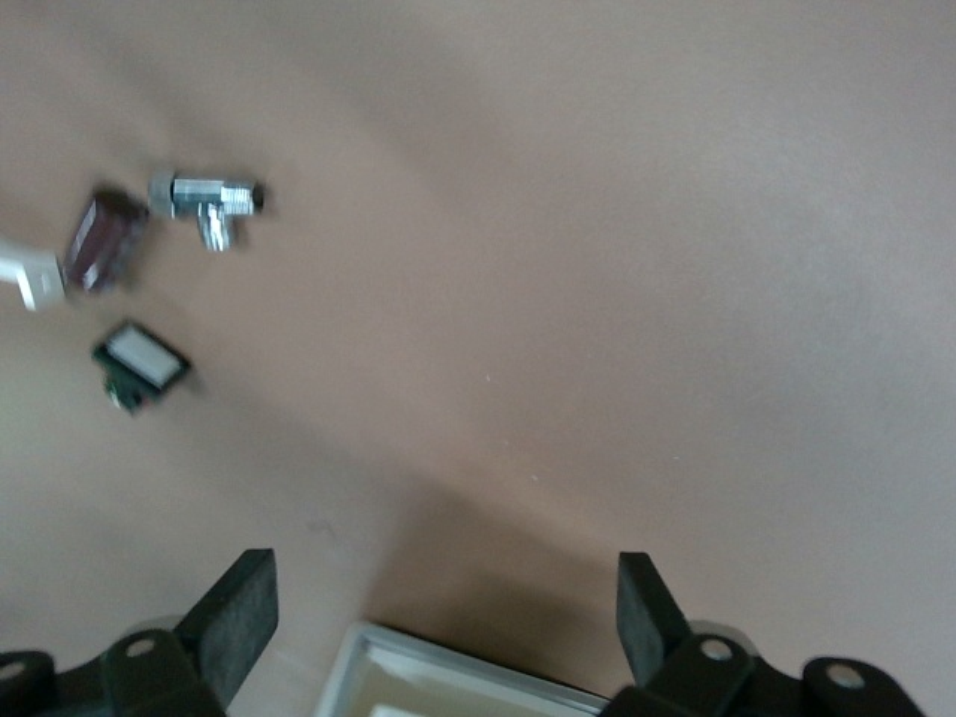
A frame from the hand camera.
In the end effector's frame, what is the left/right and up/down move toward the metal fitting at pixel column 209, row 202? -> Left by 13.8 cm and up by 13.7 cm
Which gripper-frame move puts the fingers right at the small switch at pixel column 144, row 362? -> Left by 20.9 cm, up by 4.5 cm and forward by 21.3 cm
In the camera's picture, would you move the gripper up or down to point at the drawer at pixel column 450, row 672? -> Down
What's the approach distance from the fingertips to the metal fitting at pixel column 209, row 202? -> 16.1 cm
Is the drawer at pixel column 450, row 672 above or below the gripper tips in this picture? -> Below
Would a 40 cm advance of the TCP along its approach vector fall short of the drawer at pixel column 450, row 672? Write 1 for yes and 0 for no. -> 0
